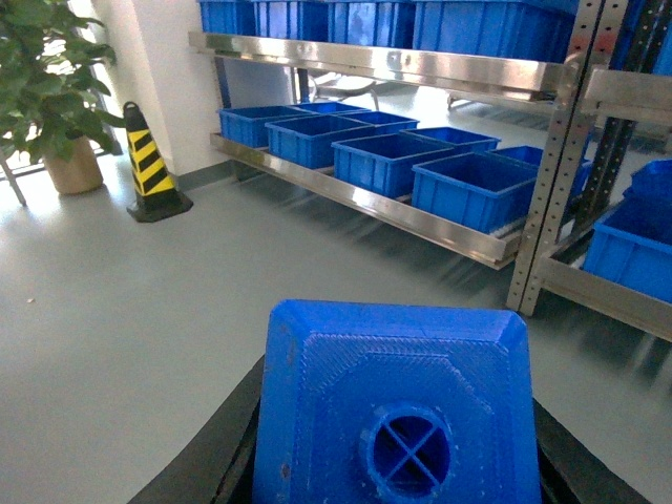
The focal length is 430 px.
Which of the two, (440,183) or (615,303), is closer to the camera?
(615,303)

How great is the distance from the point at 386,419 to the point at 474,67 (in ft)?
4.466

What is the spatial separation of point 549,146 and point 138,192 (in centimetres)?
219.7

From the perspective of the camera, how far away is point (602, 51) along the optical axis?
1124mm

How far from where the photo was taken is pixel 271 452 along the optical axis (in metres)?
0.066

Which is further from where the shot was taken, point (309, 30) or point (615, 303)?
point (309, 30)

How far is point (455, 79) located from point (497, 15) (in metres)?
0.197

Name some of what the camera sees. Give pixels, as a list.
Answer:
- potted plant (51, 95)

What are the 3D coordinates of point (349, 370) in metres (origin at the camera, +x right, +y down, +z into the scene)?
(0.001, 0.017, 0.065)

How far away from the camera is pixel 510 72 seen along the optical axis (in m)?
1.165

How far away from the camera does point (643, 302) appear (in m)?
1.172

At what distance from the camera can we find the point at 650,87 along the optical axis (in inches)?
38.51

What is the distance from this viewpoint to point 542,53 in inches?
52.00

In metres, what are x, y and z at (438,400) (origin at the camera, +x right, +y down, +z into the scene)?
(0.014, 0.021, 0.065)

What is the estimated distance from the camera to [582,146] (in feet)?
4.046

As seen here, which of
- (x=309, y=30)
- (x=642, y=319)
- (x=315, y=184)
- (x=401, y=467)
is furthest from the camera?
(x=315, y=184)

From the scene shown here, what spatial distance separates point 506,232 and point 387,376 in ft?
5.209

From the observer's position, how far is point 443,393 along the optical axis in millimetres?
65
